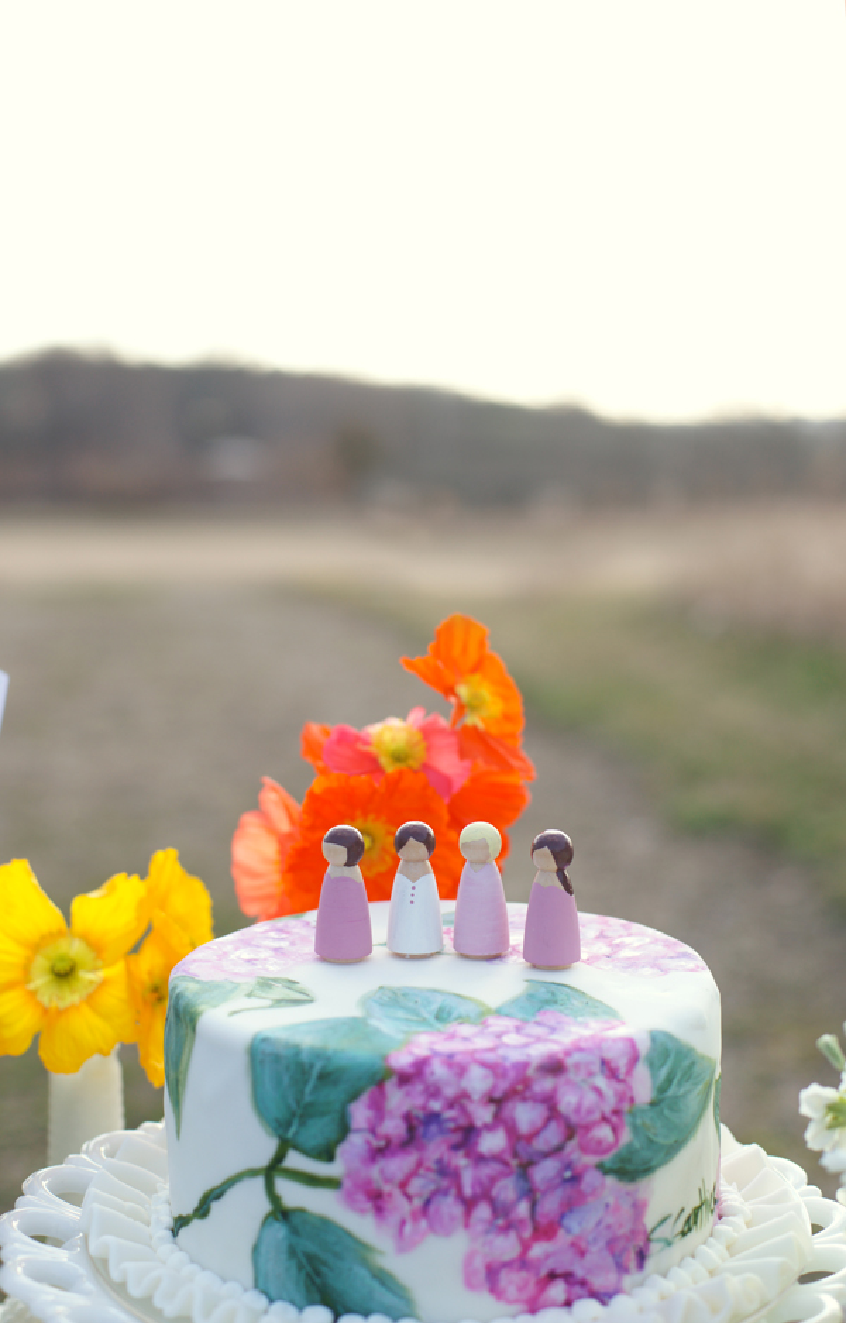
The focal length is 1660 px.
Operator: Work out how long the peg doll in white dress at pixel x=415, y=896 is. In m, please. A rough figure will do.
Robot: 0.05
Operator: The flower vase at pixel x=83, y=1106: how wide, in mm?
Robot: 40
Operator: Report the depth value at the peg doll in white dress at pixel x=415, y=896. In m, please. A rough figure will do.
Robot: 0.61
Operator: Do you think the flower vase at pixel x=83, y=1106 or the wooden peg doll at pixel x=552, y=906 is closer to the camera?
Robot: wooden peg doll
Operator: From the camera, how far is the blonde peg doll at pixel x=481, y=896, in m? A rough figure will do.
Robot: 0.62
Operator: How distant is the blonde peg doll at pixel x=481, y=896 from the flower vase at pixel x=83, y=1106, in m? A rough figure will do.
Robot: 0.22
